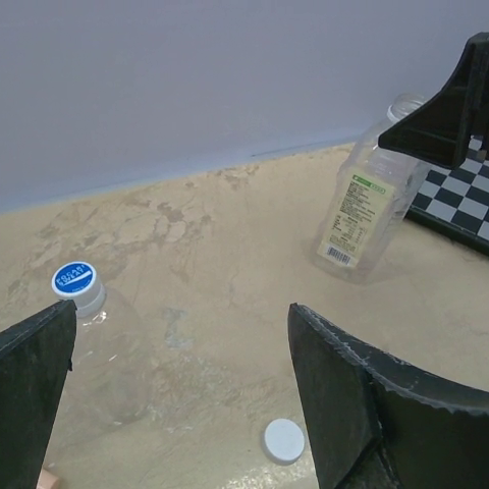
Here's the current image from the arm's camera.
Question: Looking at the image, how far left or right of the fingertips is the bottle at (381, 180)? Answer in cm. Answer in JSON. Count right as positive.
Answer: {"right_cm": 19.0}

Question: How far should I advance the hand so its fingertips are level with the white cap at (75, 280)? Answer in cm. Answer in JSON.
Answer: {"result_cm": 7.4}

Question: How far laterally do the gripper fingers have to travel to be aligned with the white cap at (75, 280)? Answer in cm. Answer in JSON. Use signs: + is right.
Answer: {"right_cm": -7.3}

